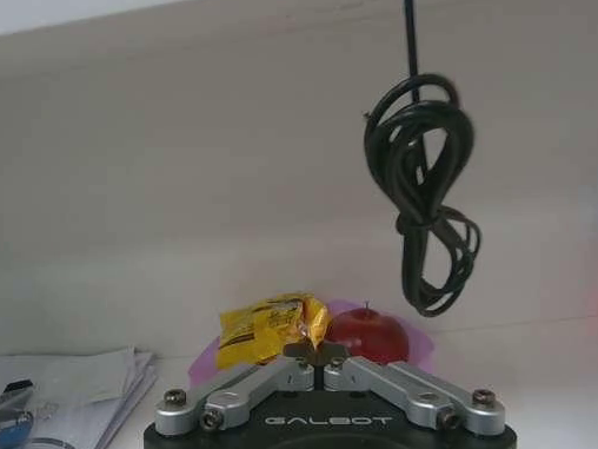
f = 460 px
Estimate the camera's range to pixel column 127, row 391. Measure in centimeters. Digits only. 45.4
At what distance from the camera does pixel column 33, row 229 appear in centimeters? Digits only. 49.2
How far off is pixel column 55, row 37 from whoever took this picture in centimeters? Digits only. 23.3
